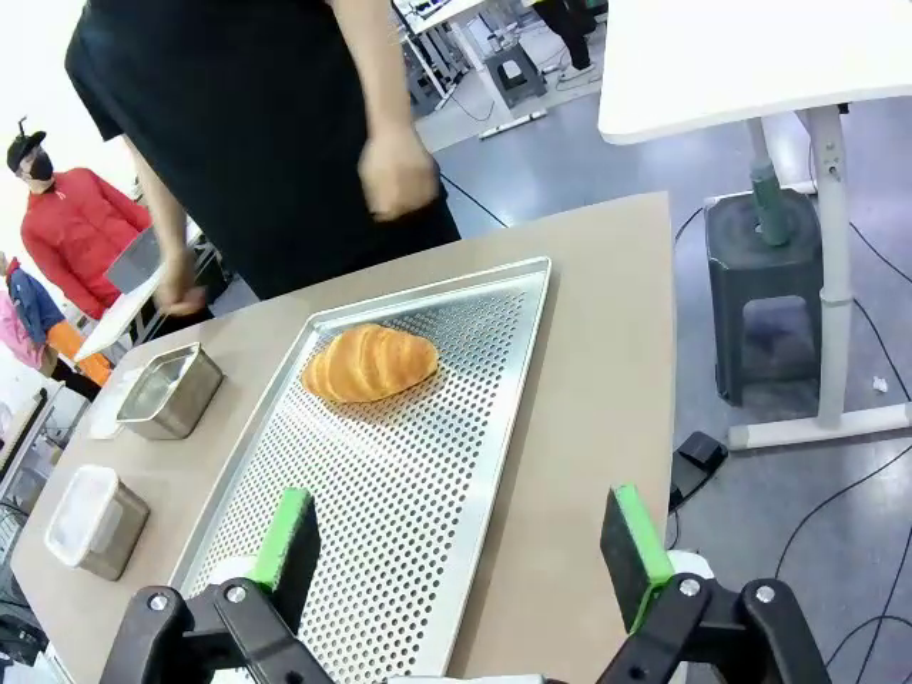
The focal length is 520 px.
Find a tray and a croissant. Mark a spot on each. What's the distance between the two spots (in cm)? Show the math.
Tray: pixel (429, 499), depth ≈ 33.2 cm
Croissant: pixel (368, 364), depth ≈ 40.6 cm
Difference across the image ≈ 10.2 cm
Depth difference = 40.6 − 33.2 = 7.4 cm
Distance = √(difference across the image² + depth difference²) = √(10.2² + 7.4²) = 12.6 cm
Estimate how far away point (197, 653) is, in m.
0.083
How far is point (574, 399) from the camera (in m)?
0.328
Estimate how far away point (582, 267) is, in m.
0.414
